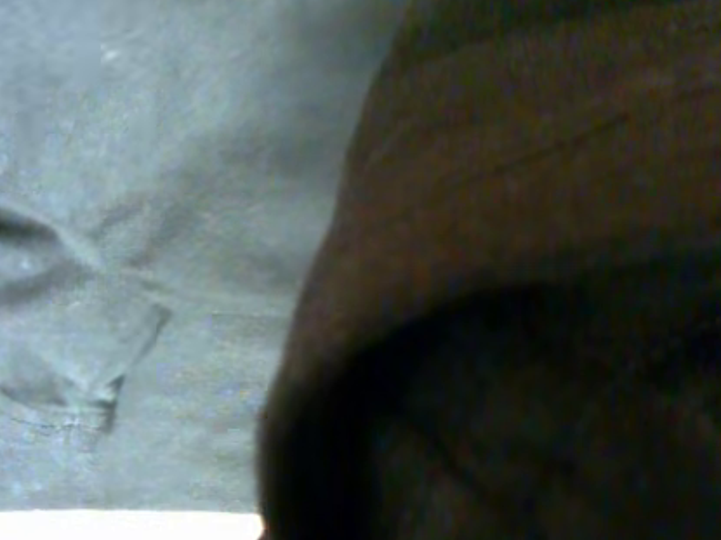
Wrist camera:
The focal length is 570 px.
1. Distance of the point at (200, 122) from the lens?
The camera is separated from the point at (200, 122) by 14.7 cm.
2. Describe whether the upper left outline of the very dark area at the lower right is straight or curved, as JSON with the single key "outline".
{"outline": "curved"}
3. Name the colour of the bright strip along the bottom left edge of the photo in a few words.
White
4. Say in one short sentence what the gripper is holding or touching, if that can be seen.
No gripper can be clearly made out, so it can't be seen whether it is holding or touching anything.
